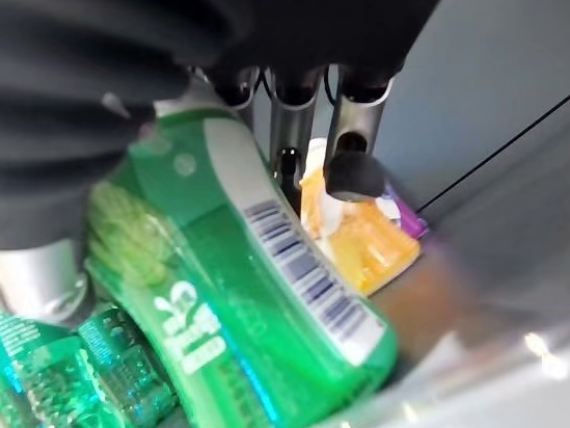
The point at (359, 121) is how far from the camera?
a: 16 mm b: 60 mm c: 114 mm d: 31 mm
c
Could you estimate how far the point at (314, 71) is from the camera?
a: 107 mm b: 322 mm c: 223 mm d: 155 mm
a
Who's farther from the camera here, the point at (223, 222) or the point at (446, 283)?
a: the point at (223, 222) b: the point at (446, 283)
b
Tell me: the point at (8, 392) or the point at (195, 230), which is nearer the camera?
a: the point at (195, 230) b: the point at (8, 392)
a
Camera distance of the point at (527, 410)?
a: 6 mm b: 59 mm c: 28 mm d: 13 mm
b
